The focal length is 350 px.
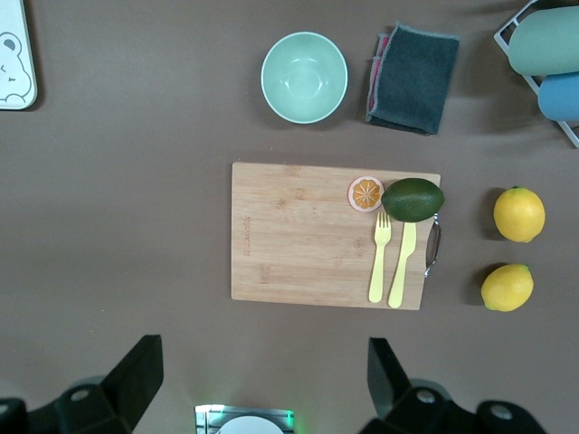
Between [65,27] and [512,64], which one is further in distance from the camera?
[65,27]

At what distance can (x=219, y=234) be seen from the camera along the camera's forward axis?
1.956 ft

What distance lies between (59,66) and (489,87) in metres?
0.662

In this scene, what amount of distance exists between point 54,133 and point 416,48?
57.9 cm

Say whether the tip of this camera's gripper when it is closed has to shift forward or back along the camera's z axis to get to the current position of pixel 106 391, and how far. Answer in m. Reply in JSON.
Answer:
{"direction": "back", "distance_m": 0.051}

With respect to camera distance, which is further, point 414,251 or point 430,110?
point 414,251

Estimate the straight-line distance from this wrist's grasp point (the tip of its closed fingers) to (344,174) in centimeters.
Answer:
41.8

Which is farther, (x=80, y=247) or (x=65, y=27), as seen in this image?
(x=80, y=247)

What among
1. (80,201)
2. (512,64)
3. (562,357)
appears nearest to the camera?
(512,64)

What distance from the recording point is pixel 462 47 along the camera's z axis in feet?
1.684

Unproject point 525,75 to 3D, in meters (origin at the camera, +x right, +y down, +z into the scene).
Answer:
(0.319, -0.196, 0.474)

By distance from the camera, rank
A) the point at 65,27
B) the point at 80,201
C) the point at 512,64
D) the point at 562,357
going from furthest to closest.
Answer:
the point at 562,357 > the point at 80,201 > the point at 65,27 > the point at 512,64

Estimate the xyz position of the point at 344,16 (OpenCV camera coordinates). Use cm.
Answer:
(7.7, -29.6, 50.9)

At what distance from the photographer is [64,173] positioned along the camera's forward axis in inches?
22.78

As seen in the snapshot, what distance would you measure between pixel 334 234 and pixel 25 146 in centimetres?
52.7

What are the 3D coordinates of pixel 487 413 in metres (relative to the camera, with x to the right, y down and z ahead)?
(0.054, 0.054, 0.096)

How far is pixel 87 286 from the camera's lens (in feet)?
2.060

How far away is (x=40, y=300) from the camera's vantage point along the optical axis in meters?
0.638

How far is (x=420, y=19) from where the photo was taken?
50.6cm

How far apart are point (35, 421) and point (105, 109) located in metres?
0.553

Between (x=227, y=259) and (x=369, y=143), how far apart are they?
0.306 m

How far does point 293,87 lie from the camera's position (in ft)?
1.709

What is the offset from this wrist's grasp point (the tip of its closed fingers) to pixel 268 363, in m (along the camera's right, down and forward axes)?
(-0.033, 0.212, 0.491)

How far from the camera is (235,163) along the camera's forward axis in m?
0.555

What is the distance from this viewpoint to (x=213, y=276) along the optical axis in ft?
2.017

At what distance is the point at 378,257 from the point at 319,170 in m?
0.173

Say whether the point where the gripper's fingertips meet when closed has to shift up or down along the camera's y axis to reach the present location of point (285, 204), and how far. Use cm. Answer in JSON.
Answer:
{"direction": "up", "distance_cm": 8.2}
